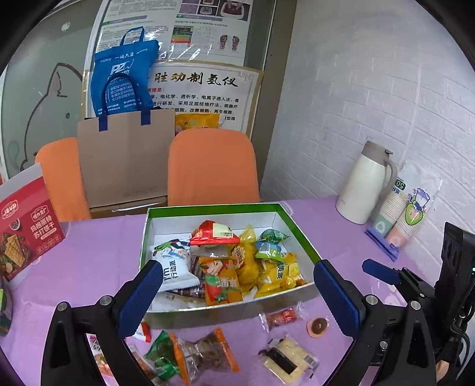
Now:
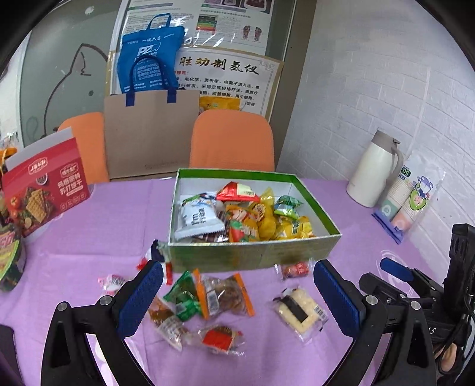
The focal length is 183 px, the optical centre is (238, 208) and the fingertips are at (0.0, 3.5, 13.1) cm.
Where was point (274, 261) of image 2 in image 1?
[258, 311]
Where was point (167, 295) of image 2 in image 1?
[147, 355]
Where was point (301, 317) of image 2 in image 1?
[289, 369]
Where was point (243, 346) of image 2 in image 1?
out of view
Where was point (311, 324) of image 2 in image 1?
[300, 374]
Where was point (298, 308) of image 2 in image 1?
[286, 361]
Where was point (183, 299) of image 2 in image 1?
[161, 364]
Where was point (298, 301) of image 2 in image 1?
[286, 352]
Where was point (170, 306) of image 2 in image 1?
[151, 366]
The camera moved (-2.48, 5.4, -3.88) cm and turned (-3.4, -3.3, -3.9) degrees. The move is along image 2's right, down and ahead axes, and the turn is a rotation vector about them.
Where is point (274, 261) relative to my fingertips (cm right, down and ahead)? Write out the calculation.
In image 1: (258, 311)
Lens distortion: too large to triangulate
Estimated depth ≈ 27.9 cm
Right of the camera ≈ 5.8 cm
Down from the camera ≈ 8.4 cm
Offset = (right, down, depth) − fingertips = (5.8, 8.4, 27.9) − (0.0, 3.5, 13.1) = (5.8, 4.9, 14.8) cm
Between the fingers? no
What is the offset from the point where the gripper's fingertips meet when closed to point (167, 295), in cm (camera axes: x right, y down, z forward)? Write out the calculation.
In image 1: (147, 355)
Lens distortion: too large to triangulate
Estimated depth ≈ 20.4 cm
Right of the camera ≈ -9.1 cm
Down from the camera ≈ 11.2 cm
Offset = (right, down, depth) − fingertips = (-9.1, 11.2, 20.4) − (0.0, 3.5, 13.1) = (-9.1, 7.7, 7.3) cm
Between the fingers? no
